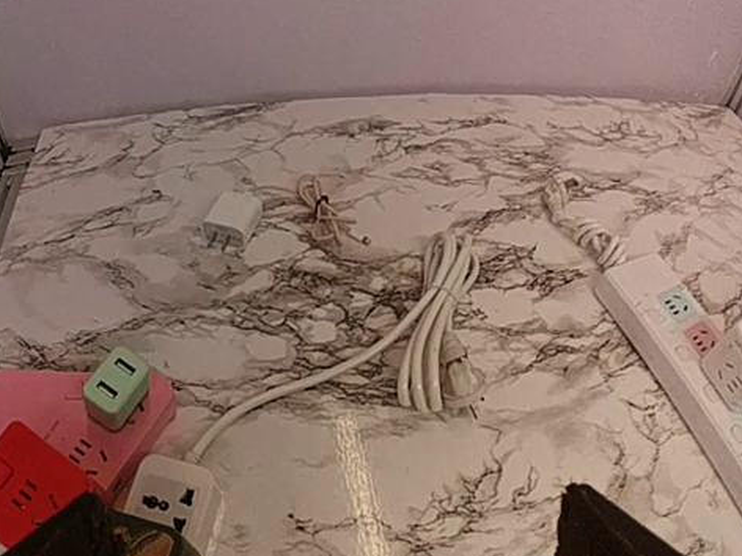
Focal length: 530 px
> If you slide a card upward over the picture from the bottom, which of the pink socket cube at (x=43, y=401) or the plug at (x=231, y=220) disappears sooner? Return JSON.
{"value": "the pink socket cube"}
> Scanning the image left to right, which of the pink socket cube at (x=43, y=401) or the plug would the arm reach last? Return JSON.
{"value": "the plug"}
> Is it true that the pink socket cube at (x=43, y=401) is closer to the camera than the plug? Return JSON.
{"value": "yes"}
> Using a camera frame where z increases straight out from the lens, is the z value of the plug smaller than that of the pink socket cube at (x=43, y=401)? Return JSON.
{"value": "no"}
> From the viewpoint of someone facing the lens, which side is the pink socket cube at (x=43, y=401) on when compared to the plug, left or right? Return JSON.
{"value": "right"}
